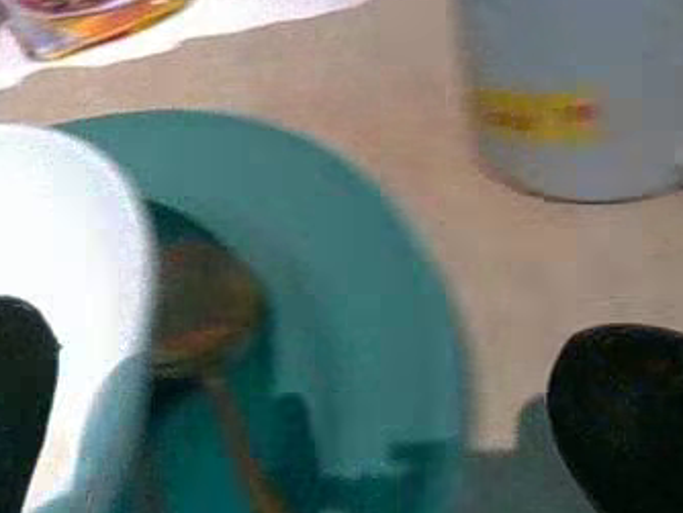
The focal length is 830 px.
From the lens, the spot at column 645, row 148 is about 7.8 inches away.
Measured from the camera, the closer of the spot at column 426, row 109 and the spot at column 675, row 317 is the spot at column 675, row 317.
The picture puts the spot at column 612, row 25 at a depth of 7.1 inches.
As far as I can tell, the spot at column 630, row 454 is 3.4 inches from the camera.
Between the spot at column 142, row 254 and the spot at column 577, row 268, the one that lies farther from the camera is the spot at column 577, row 268.
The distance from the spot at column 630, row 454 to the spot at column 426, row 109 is 7.2 inches.
